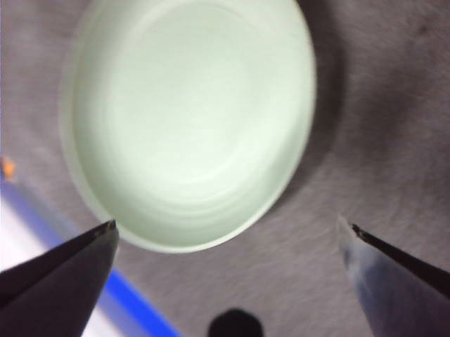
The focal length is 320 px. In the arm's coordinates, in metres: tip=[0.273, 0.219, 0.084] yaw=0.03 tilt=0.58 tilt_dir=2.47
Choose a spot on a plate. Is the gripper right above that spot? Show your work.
Plate: at (188, 100)
Going straight down, the gripper lands at: (282, 208)
Gap right in the image: about -0.068 m
Gap up in the image: about 0.072 m
Image right, in the arm's axes = (cos(yaw), sin(yaw)) = (cos(0.03), sin(0.03)) = (1.000, 0.030)
Image up, in the arm's axes = (-sin(yaw), cos(yaw)) = (-0.030, 1.000)
Move = gap right * image right + gap up * image up = -0.068 * (1.000, 0.030) + 0.072 * (-0.030, 1.000) = (-0.070, 0.070) m
Goal = tip + move = (0.273, 0.219) + (-0.070, 0.070) = (0.203, 0.289) m
Length of the move = sqrt((-0.070)^2 + 0.070^2) = 0.099 m
Lined up (within 0.02 m)? 0.099 >= 0.02, so no
